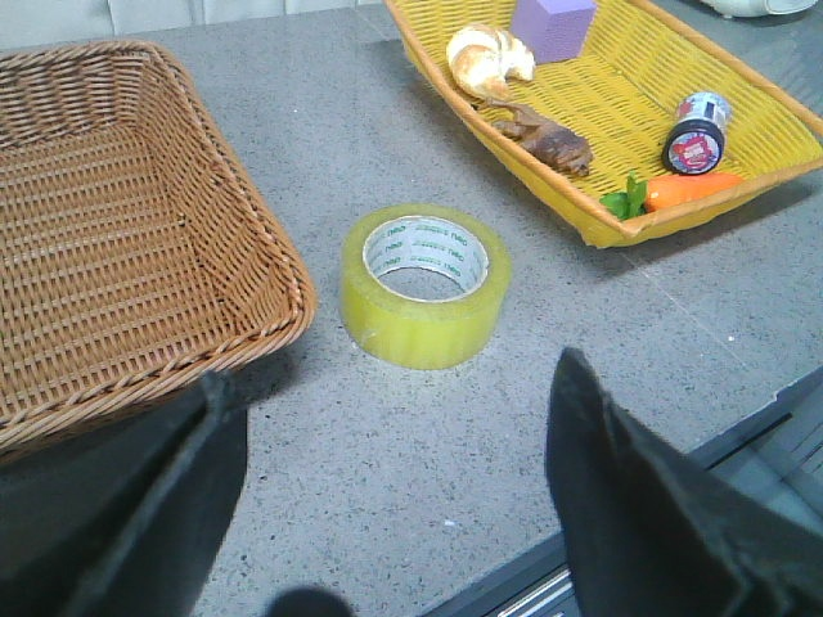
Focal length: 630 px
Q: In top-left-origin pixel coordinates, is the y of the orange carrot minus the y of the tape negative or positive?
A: negative
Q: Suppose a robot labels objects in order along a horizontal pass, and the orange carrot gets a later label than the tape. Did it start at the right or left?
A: left
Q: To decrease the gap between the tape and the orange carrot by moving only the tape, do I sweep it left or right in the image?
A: right
